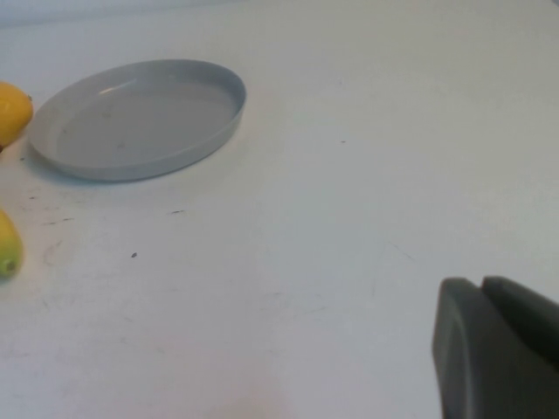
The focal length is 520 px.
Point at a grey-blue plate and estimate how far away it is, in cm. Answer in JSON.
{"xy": [134, 117], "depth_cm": 46.0}
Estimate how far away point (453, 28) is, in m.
0.581
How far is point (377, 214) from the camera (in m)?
0.354
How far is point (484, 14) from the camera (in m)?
0.607
